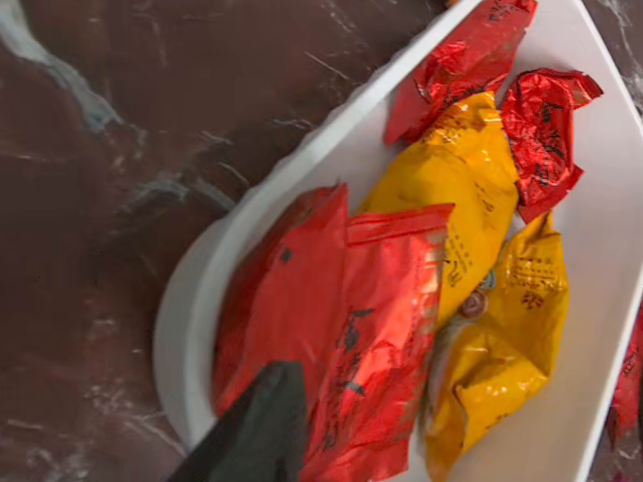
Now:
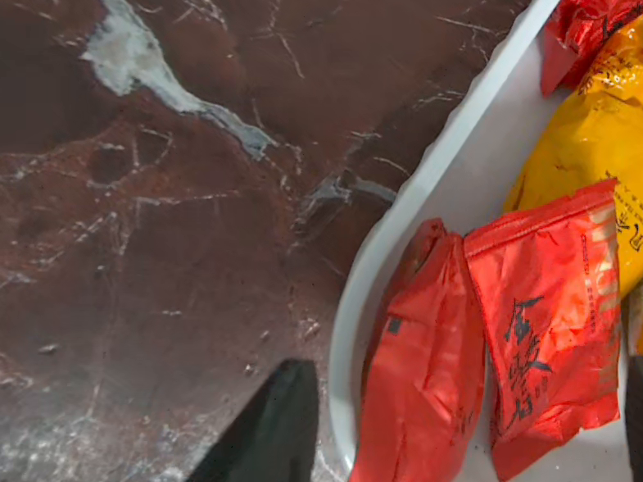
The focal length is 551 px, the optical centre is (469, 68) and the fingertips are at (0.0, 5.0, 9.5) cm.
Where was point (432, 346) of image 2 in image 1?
[310, 288]
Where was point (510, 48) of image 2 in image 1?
[371, 91]
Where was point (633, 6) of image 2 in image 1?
[468, 86]
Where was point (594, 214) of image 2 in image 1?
[430, 235]
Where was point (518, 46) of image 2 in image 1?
[379, 90]
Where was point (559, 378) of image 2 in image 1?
[367, 407]
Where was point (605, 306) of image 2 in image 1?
[423, 330]
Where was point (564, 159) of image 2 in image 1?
[406, 191]
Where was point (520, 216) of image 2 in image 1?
[375, 220]
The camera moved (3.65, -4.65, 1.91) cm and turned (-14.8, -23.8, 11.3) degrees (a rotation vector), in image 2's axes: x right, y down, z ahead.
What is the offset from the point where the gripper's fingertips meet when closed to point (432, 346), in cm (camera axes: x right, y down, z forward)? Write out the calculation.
In image 1: (310, 288)
Lens distortion: small
Corrected for the turn = (310, 288) rotated by (14.8, 23.8, -11.3) degrees = (575, 135)
Disparity in y = 135 − 346 = -211 px
Pixels from centre = 135 − 68 = 67 px
Depth = (focal length × move down − pixels from centre × move ahead) / disparity = (551 × (-4.65) − 67 × 1.91) / (-211) = (-2562.15 − 127.97) / (-211) = -2690.12 / (-211) = 12.7 cm
Right of the camera ≈ -0.9 cm
Down from the camera ≈ 6.0 cm
Offset = (right, down, depth) − fingertips = (-0.9, 6.0, 12.7) − (0.0, 5.0, 9.5) = (-0.9, 1.0, 3.2) cm
Between the fingers? no
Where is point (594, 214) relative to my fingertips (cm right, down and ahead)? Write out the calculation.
In image 1: (430, 235)
Lens distortion: small
Corrected for the turn = (430, 235) rotated by (14.8, 23.8, -11.3) degrees = (684, 74)
Disparity in y = 74 − 214 = -140 px
Pixels from centre = 74 − 68 = 6 px
Depth = (focal length × move down − pixels from centre × move ahead) / disparity = (551 × (-4.65) − 6 × 1.91) / (-140) = (-2562.15 − 11.46) / (-140) = -2573.61 / (-140) = 18.4 cm
Right of the camera ≈ 4.2 cm
Down from the camera ≈ 4.6 cm
Offset = (right, down, depth) − fingertips = (4.2, 4.6, 18.4) − (0.0, 5.0, 9.5) = (4.2, -0.4, 8.9) cm
Between the fingers? no
